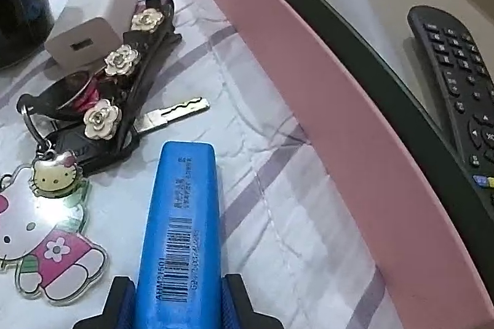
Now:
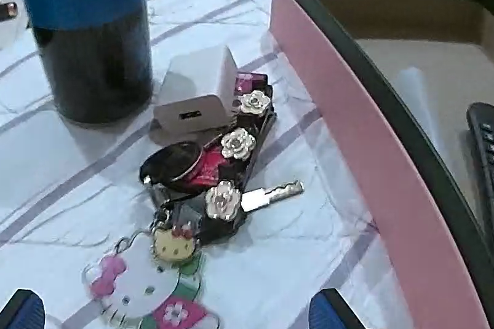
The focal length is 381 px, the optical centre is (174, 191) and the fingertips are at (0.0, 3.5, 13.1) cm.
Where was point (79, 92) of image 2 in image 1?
out of view
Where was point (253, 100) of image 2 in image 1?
[144, 18]
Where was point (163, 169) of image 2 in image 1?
[50, 101]
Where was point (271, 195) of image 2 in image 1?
[170, 114]
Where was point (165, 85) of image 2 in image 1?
[59, 20]
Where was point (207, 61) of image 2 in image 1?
out of view
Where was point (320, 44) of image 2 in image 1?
out of view
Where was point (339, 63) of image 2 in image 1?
out of view
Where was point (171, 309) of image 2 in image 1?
[52, 245]
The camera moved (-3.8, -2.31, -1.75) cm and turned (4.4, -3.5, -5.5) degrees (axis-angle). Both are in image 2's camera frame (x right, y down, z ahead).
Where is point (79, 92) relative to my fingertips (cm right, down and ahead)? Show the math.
In image 1: out of view, so can't triangulate
Depth: about 20.2 cm
Right of the camera: about -5.3 cm
Down from the camera: about -5.5 cm
From the fingertips = (right, down, depth) - fingertips = (-5.3, -5.5, 20.2) - (0.0, 3.5, 13.1) = (-5.3, -9.0, 7.1) cm
Is that point where the fingertips would close? no
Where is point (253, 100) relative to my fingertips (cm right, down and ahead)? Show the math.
In image 1: (144, 18)
Lens distortion: significant, but it mostly cancels in the depth
With the camera's turn undone = (144, 18) rotated by (-4.4, 3.5, 5.5) degrees = (183, 51)
Disparity in x = 183 - 253 = -70 px
Pixels from centre = 183 - 174 = 9 px
Depth = (focal length * move right - pixels from centre * move ahead) / disparity = (381 * (-3.8) - 9 * (-1.75)) / (-70) = (-1447.8 - (-15.75)) / (-70) = -1432.05 / (-70) = 20.5 cm
Right of the camera: about 4.4 cm
Down from the camera: about -5.0 cm
From the fingertips = (right, down, depth) - fingertips = (4.4, -5.0, 20.5) - (0.0, 3.5, 13.1) = (4.4, -8.5, 7.4) cm
Is that point where the fingertips would close? no
